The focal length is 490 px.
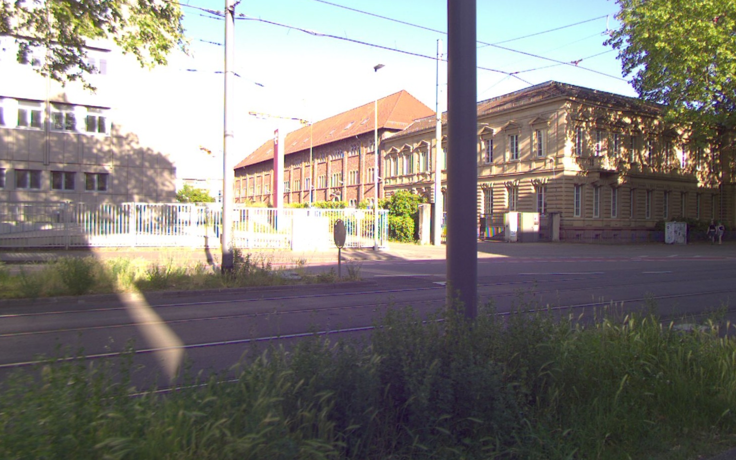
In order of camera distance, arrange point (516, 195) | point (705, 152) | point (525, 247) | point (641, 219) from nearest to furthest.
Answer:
point (525, 247) → point (516, 195) → point (641, 219) → point (705, 152)

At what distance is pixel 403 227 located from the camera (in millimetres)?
31205

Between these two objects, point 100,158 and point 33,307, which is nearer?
point 33,307

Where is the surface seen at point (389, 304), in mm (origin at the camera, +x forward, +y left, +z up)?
(8711, -382, -1250)

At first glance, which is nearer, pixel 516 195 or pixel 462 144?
pixel 462 144

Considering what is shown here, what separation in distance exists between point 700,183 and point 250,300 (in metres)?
50.0

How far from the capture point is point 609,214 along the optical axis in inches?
1537

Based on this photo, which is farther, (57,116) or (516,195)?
(57,116)

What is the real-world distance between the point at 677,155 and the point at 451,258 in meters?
49.4

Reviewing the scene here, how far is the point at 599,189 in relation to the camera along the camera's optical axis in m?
38.3

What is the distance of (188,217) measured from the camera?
847 inches

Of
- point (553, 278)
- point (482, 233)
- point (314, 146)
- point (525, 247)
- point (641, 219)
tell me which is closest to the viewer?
point (553, 278)

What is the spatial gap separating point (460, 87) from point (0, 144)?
143ft

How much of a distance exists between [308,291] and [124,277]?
141 inches

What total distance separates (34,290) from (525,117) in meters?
36.2

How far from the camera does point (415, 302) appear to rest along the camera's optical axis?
29.4ft

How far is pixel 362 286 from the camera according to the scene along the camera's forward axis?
10.8 meters

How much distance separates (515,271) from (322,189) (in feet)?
186

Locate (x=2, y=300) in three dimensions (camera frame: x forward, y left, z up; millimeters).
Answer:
(7912, 6005, -1120)

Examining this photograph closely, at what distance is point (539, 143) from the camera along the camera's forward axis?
37721 millimetres

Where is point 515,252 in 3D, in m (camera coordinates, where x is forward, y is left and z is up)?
(23.28, -6.85, -1.02)

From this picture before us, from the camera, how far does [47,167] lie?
124ft

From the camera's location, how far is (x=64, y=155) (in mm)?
38366
